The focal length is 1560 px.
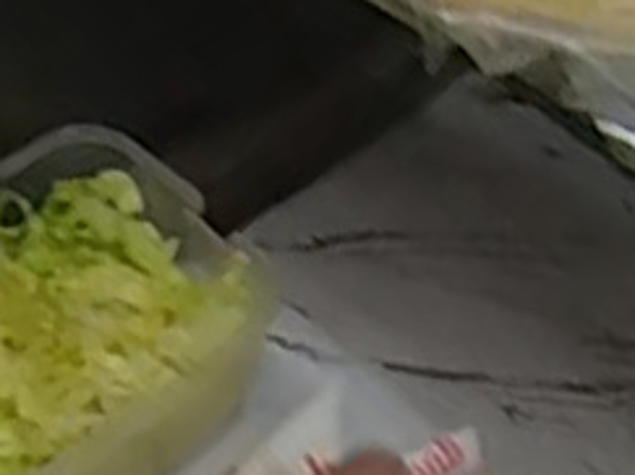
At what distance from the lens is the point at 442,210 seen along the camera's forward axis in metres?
0.774

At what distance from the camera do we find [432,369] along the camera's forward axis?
0.715 meters

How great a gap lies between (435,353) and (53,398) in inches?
8.08

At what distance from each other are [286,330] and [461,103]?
0.170 metres

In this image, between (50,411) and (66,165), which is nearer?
(50,411)

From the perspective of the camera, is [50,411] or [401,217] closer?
[50,411]

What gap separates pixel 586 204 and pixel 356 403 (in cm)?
19.6

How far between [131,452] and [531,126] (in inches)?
12.71

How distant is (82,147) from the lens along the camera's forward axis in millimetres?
668

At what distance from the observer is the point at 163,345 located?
62.3 cm

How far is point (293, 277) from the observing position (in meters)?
0.729

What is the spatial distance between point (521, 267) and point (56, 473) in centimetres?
29.2

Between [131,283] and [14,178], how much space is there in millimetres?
68

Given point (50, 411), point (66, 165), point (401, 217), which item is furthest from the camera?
point (401, 217)

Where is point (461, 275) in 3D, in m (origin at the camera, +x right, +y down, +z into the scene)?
(0.068, 0.018, 0.756)

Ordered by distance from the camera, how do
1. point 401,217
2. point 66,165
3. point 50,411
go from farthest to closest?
point 401,217
point 66,165
point 50,411

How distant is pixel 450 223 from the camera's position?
0.772 metres

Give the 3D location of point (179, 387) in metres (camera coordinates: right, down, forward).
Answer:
(-0.052, 0.057, 0.586)

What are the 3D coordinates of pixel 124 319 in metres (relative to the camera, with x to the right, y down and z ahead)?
(-0.076, 0.032, 0.612)

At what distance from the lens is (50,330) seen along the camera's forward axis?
1.984ft

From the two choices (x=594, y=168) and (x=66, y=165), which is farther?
(x=594, y=168)

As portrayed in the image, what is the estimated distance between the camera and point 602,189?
80.1cm

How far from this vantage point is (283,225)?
2.446ft
